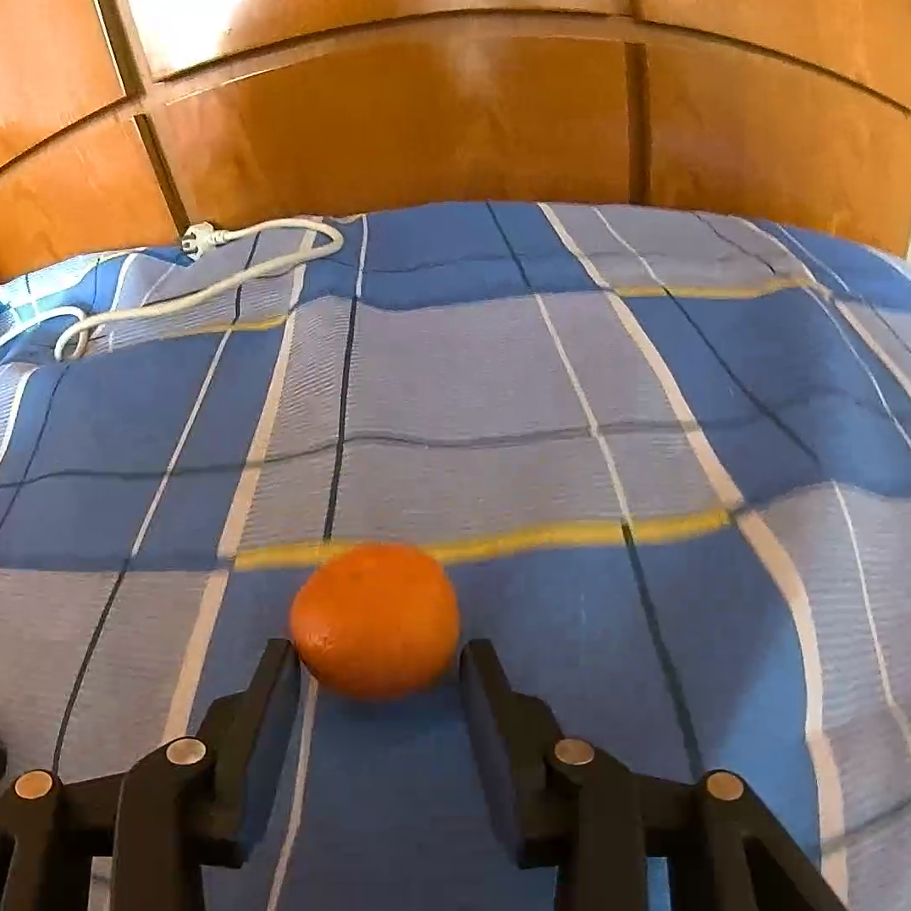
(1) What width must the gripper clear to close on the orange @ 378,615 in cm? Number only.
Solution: 3.7
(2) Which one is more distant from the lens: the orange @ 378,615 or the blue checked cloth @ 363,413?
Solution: blue checked cloth
